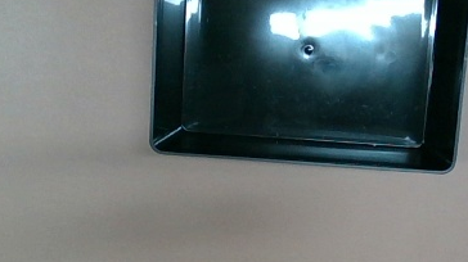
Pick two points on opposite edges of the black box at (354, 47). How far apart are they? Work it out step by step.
Physical span ≈ 33.1 cm
Endpoints: (155, 33), (466, 55)
Apparent span = √((466 - 155)² + (55 - 33)²) = 312 px
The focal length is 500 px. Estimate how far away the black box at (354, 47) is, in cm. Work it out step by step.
Distance from the camera = focal length · physical span / apparent span = 500 · 33.1 / 312 = 53.0 cm
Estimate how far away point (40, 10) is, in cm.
59.5
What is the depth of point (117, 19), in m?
0.596
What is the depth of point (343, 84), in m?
0.596
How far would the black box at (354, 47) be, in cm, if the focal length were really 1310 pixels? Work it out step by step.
Distance from the camera = focal length · physical span / apparent span = 1310 · 33.1 / 312 = 139.0 cm
